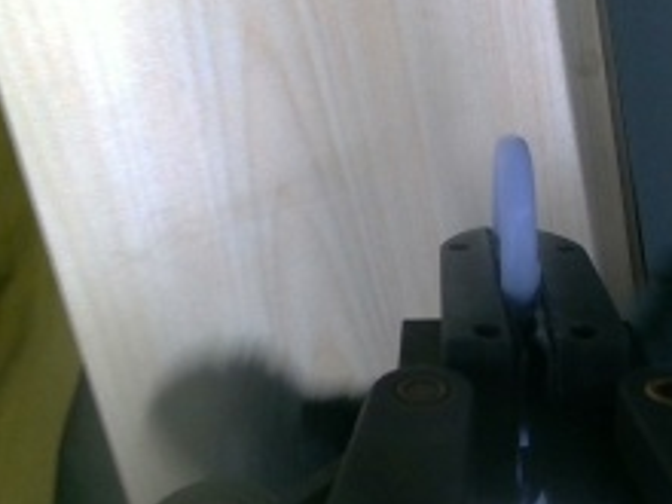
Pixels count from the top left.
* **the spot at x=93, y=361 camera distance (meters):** 0.206
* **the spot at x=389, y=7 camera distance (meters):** 0.158
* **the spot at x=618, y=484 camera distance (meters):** 0.072
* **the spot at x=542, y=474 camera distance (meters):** 0.079
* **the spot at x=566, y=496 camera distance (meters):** 0.077
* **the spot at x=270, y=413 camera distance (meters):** 0.197
